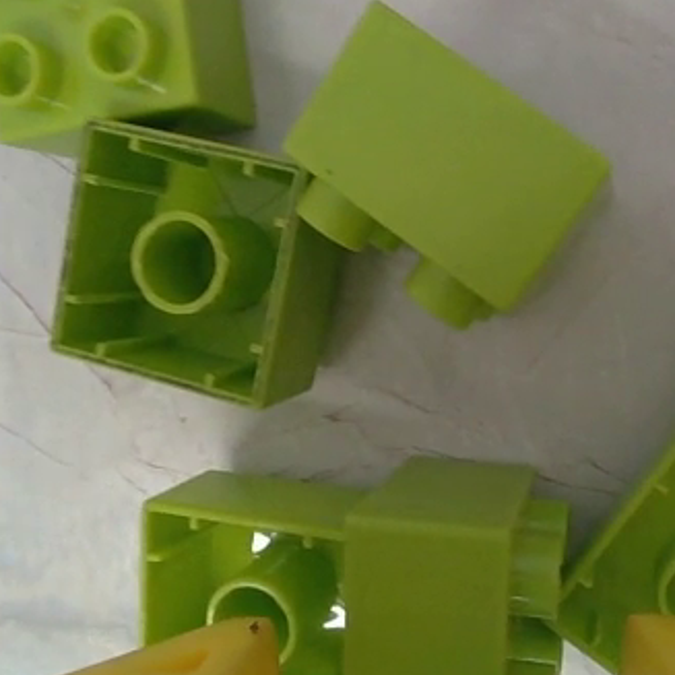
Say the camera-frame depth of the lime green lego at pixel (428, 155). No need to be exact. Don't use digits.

Three inches.

